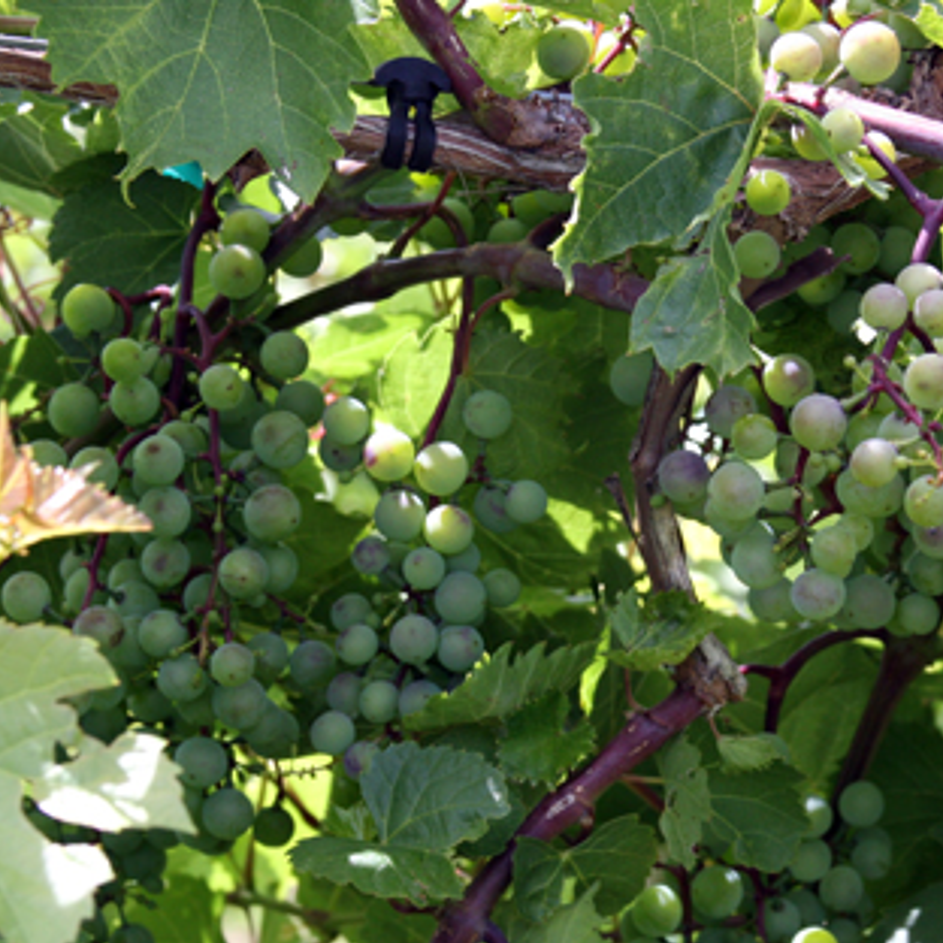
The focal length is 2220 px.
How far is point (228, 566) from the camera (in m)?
0.591
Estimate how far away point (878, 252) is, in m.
0.611
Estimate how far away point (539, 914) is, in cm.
58.4
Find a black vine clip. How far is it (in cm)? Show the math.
Position in the image: (409, 110)
Opposite edges: (412, 58), (412, 170)
Size in the image = 170 - 58 = 112 px
Actual size ≈ 2.9 cm
Distance = focal length × actual size / size in the image = 2220 × 2.9 / 112 = 57.5 cm
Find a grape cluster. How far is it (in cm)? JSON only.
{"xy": [243, 554], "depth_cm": 59.2}
